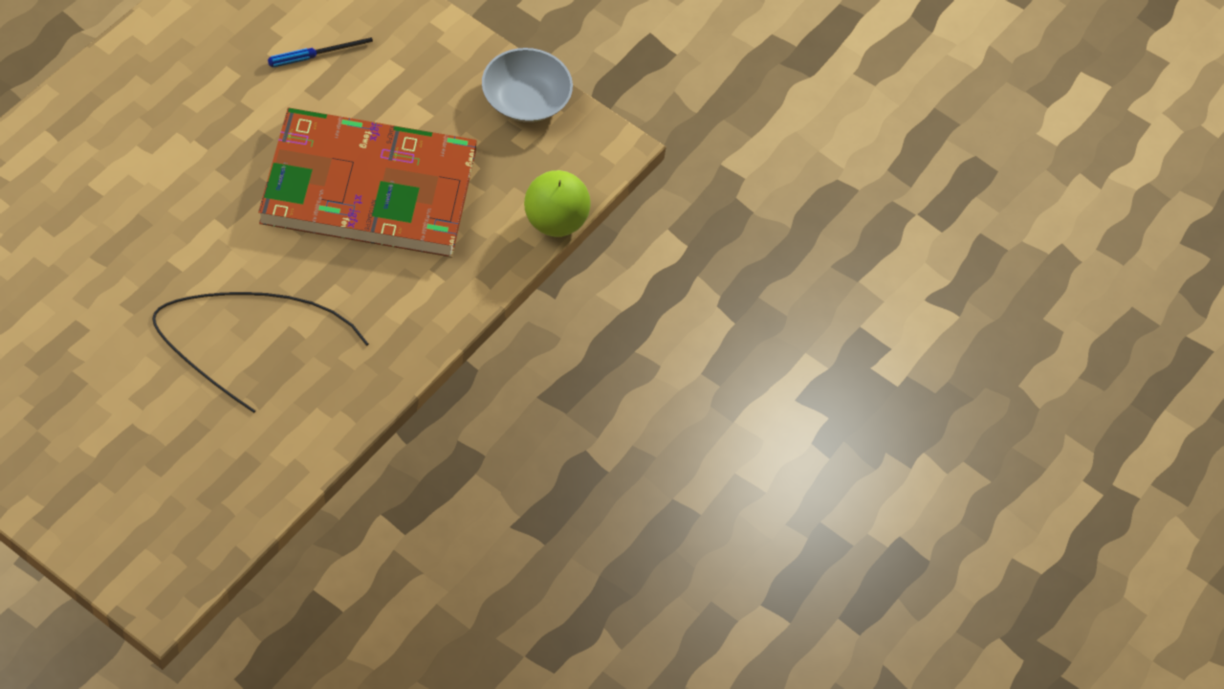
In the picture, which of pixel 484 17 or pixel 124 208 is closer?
pixel 124 208

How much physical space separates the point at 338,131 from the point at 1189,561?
156.0 centimetres

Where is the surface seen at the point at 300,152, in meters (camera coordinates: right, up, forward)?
(-0.375, 0.231, 2.885)

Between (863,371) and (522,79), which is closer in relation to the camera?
(522,79)

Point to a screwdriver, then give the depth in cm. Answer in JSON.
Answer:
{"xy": [310, 53], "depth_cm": 298.1}

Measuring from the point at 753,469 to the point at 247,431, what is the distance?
1.18m

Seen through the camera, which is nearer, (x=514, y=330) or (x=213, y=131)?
(x=213, y=131)

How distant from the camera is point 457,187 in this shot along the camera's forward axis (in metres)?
2.88

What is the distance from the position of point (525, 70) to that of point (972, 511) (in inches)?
44.60

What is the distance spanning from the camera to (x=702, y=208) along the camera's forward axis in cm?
395.5

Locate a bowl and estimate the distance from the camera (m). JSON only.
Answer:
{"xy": [527, 84], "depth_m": 2.995}

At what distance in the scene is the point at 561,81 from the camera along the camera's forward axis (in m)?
2.99

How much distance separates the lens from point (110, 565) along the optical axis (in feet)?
8.54

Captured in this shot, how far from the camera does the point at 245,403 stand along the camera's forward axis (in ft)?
8.92

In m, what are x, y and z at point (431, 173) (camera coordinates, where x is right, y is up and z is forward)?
(-0.217, 0.206, 2.885)

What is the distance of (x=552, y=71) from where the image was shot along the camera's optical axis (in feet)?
9.82

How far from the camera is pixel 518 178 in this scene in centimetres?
292.3

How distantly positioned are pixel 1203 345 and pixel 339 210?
166.6cm

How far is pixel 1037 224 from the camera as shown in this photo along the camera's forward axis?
157.31 inches
